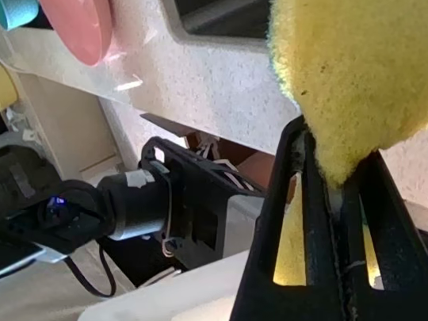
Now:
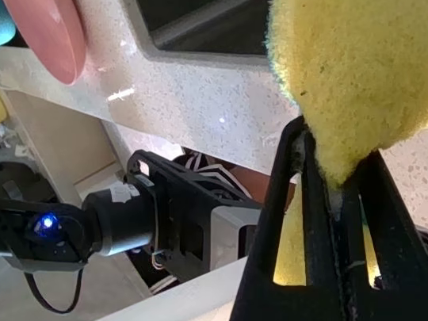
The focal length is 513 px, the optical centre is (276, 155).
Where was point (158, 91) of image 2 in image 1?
[185, 75]
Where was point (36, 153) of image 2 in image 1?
[43, 137]
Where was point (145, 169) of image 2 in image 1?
[160, 155]
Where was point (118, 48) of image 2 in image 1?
[147, 31]
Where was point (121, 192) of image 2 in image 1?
[136, 177]
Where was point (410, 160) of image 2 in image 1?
out of view
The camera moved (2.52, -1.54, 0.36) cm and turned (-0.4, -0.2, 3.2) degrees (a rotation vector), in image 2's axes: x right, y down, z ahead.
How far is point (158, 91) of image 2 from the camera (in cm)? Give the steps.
In image 1: (185, 75)
Lens distortion: small
With the camera's turn undone = (185, 75) rotated by (0.4, 0.2, -3.2) degrees = (182, 77)
Parallax in x = 182 - 158 = 24 px
Pixels from centre = 182 - 276 = -94 px
Depth = (focal length * move right - pixels from centre * move ahead) / parallax = (513 * 2.52 - (-94) * 0.36) / 24 = (1292.76 - (-33.84)) / 24 = 1326.6 / 24 = 55.3 cm
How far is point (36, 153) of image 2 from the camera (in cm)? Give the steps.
In image 1: (43, 137)
Lens distortion: small
With the camera's turn undone = (43, 137) rotated by (0.4, 0.2, -3.2) degrees = (44, 146)
Parallax in x = 44 - 36 = 8 px, too small to triangulate
Depth ~ 141.2 cm
